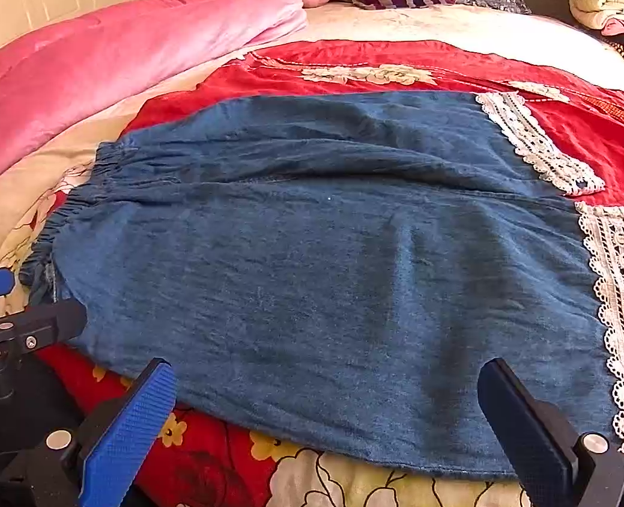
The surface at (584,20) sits 112 cm from the camera.
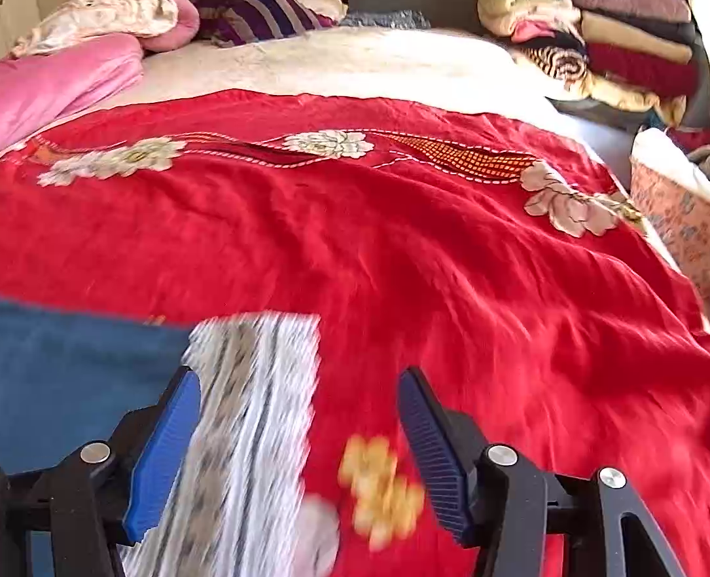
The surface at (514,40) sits 120 cm from the camera.
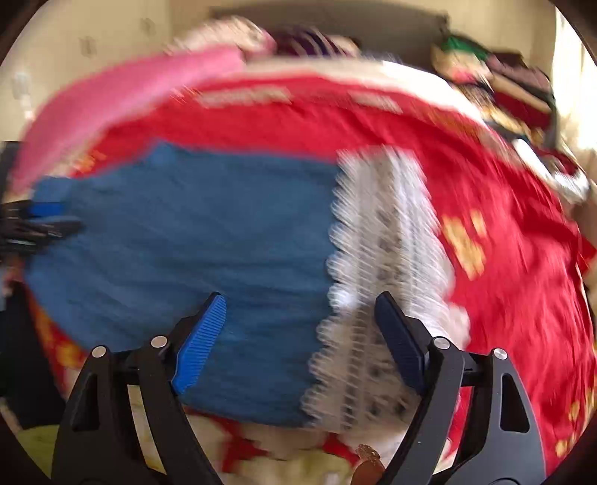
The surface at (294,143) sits 26 cm from the camera.
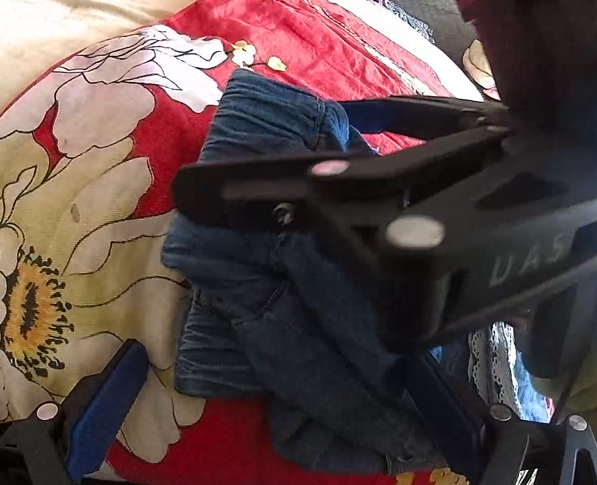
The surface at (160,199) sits 11 cm from the camera.
